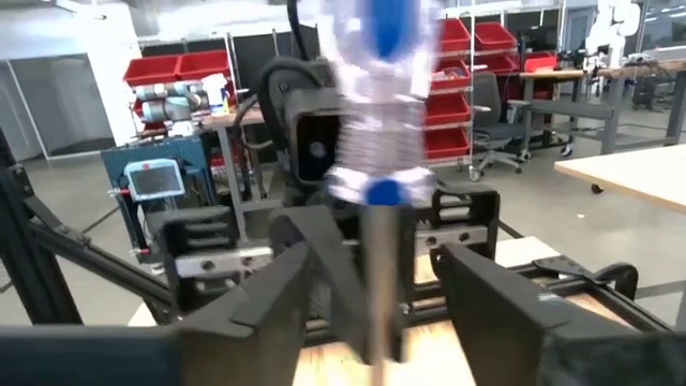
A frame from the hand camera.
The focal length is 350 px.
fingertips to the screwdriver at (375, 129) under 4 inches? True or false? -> True.
